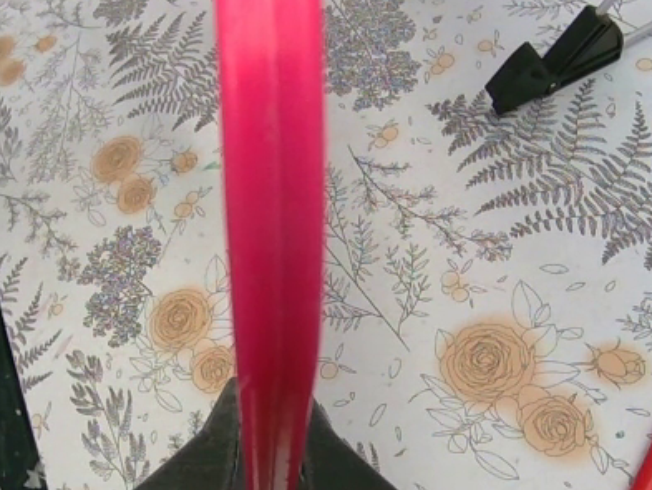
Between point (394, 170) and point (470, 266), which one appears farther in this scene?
point (394, 170)

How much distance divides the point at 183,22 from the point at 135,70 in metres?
0.053

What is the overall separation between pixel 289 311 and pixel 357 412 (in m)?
0.260

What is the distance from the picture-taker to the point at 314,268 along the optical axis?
0.207 ft

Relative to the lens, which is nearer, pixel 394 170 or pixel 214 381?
pixel 214 381

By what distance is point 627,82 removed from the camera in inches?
14.45

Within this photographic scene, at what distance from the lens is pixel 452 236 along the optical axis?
0.348m

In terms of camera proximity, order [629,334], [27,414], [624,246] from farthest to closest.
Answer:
1. [27,414]
2. [624,246]
3. [629,334]

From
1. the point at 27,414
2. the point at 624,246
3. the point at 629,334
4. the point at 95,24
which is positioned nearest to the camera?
the point at 629,334

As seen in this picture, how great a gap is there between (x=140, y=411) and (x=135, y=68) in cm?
27.4

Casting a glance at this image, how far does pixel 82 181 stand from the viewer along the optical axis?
1.484 feet

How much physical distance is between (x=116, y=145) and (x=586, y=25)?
0.304m

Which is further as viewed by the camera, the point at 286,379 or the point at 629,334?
the point at 629,334

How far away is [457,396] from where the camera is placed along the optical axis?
0.303 metres

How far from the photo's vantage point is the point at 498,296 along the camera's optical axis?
0.323m

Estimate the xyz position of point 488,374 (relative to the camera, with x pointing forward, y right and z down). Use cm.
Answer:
(30.5, 7.5, 6.0)

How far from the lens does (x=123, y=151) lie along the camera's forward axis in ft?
1.496

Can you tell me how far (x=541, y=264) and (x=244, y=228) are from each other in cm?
28.8

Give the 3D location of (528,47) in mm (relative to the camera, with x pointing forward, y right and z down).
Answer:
(357, 104, -101)

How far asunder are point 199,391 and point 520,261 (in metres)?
0.178

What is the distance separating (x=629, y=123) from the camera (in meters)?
0.353

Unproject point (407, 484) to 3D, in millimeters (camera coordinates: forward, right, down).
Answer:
(289, 37, 108)

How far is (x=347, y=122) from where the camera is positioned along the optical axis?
1.343 feet
